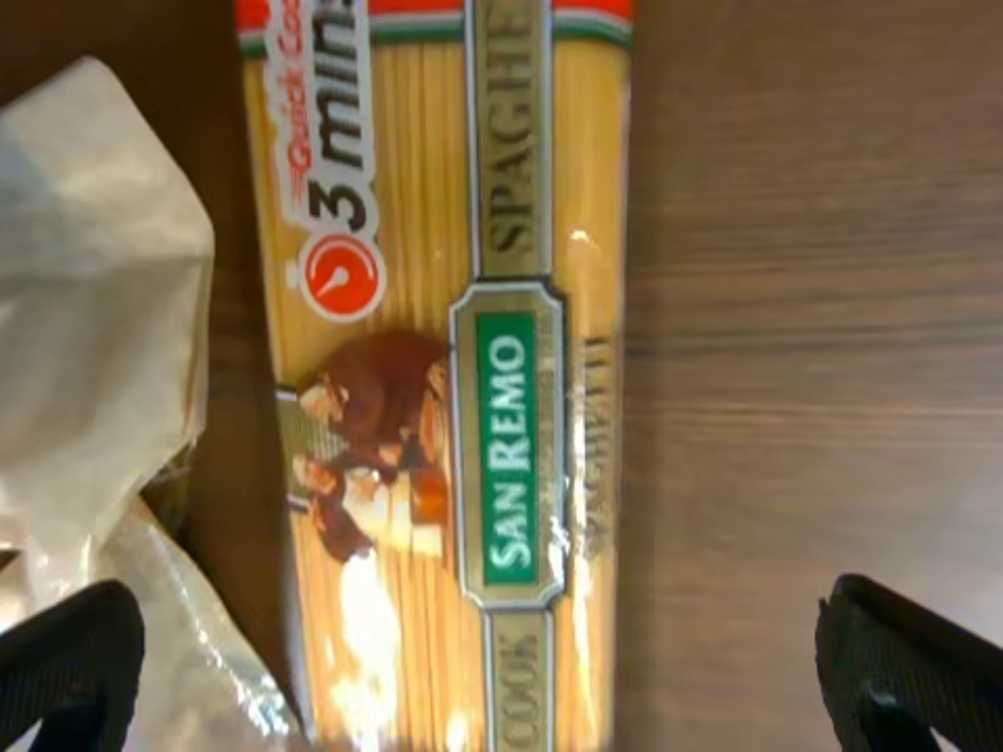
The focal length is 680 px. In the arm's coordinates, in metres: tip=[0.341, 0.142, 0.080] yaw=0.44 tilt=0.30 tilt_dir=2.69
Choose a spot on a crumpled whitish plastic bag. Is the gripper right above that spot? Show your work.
Crumpled whitish plastic bag: at (9, 358)
Where the gripper would land: (548, 468)
Gap right in the image: about -0.135 m
Gap up in the image: about 0.021 m
Image right, in the arm's axes = (cos(yaw), sin(yaw)) = (cos(0.44), sin(0.44)) = (0.905, 0.426)
Image up, in the arm's axes = (-sin(yaw), cos(yaw)) = (-0.426, 0.905)
Move = gap right * image right + gap up * image up = -0.135 * (0.905, 0.426) + 0.021 * (-0.426, 0.905) = (-0.131, -0.039) m
Goal = tip + move = (0.341, 0.142) + (-0.131, -0.039) = (0.210, 0.103) m
Distance to move = sqrt((-0.131)^2 + (-0.039)^2) = 0.137 m
Lined up (within 0.02 m)? 0.137 >= 0.02, so no
